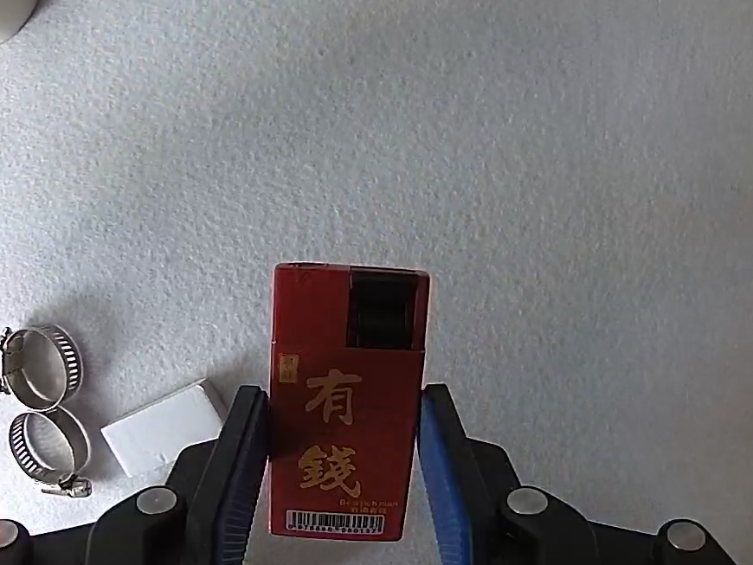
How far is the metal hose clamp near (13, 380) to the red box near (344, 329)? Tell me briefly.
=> approx 16.0 centimetres
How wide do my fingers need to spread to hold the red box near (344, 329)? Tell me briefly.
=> Probably around 3.2 centimetres.
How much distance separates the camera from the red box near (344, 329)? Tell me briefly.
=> 11.0 centimetres from the camera.
